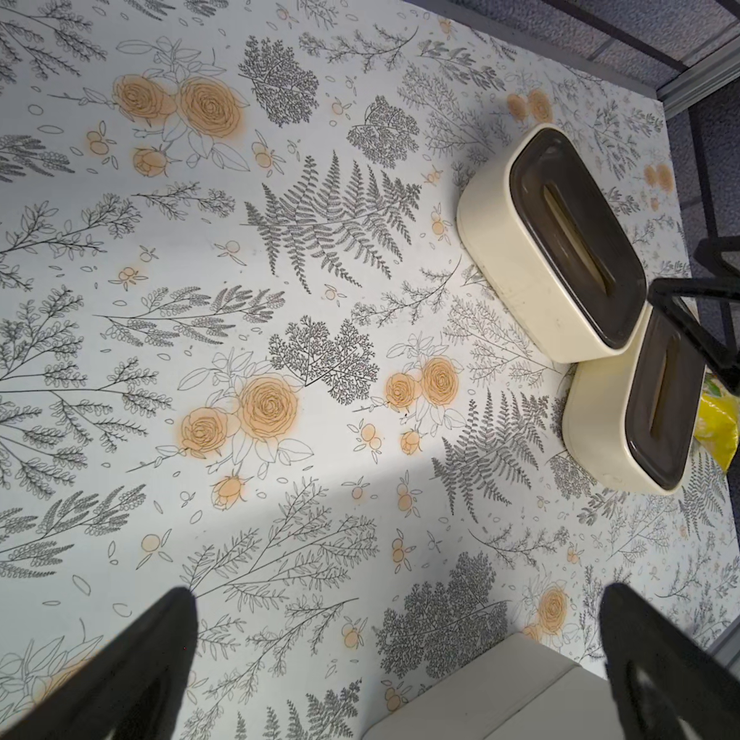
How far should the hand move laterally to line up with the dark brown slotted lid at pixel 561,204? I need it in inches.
Approximately 6 inches right.

